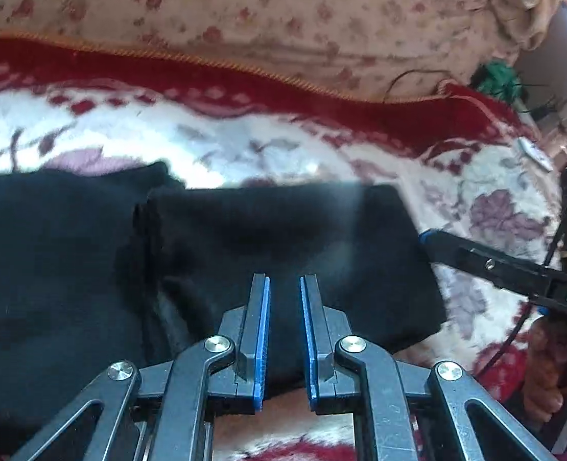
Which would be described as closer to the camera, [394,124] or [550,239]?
[550,239]

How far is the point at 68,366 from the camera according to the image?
0.358ft

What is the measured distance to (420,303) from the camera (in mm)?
208

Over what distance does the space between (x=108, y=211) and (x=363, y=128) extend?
0.411m

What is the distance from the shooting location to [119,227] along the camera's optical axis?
154 millimetres

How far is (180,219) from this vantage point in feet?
0.488

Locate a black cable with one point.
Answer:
(412, 70)

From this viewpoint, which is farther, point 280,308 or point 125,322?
point 280,308

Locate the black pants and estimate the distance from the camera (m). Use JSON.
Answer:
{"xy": [94, 275], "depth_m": 0.137}

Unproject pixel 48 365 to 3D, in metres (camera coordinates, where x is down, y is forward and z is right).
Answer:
(0.064, 0.104, -0.107)

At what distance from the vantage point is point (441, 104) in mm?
519

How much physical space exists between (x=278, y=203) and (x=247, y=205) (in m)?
0.020

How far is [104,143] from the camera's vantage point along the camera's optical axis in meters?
0.214

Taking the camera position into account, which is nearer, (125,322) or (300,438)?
(125,322)

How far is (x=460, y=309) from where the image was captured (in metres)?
0.291

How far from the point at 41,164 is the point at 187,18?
0.274 metres

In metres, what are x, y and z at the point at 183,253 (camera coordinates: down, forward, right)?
(0.012, 0.149, -0.049)

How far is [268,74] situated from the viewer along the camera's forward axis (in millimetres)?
416
